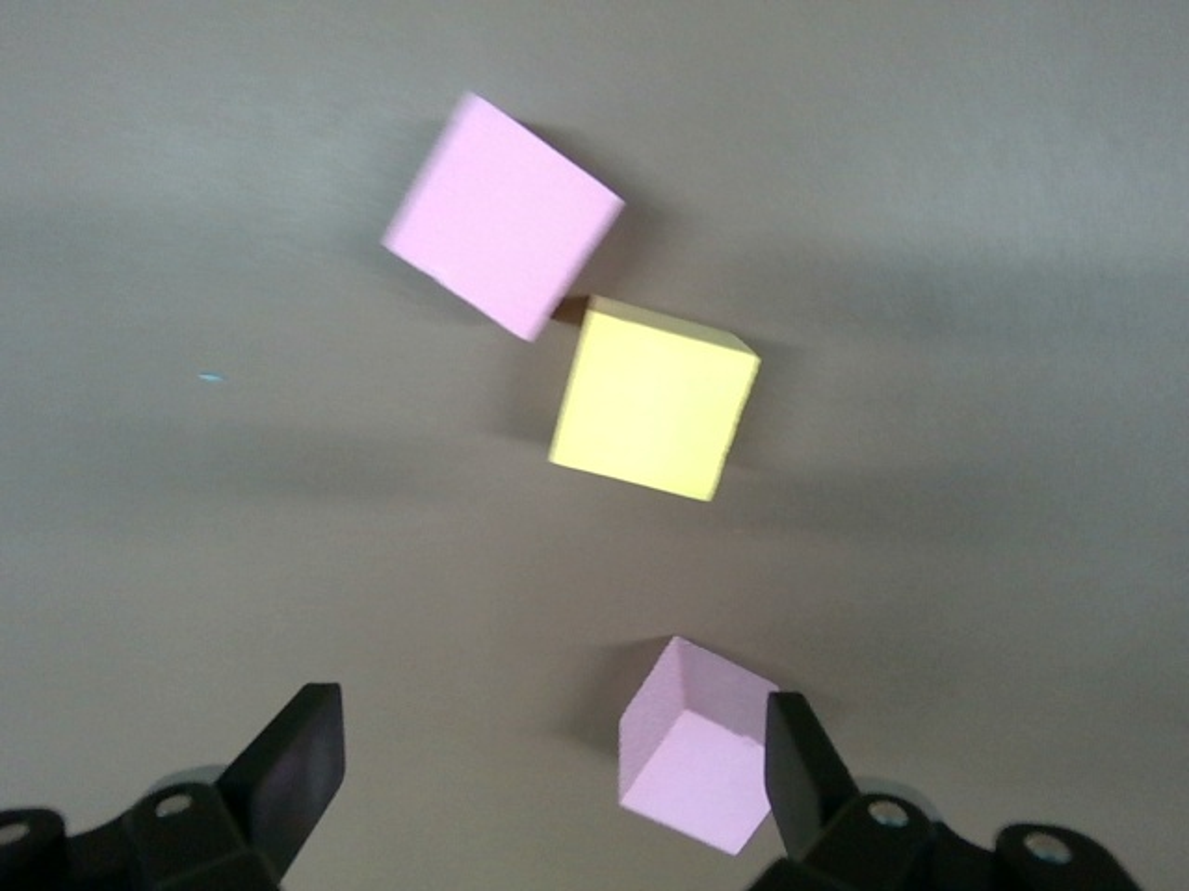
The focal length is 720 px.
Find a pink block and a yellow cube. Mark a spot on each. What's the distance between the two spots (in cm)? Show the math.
Pink block: pixel (502, 218), depth ≈ 24.5 cm
Yellow cube: pixel (658, 388), depth ≈ 26.6 cm
Difference in the image plane ≈ 7.9 cm
Depth difference = 26.6 − 24.5 = 2.1 cm
Total distance = √(difference in the image plane² + depth difference²) = √(7.9² + 2.1²) = 8.2 cm
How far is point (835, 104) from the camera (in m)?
0.29
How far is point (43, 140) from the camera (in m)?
0.30
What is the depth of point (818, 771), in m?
0.12
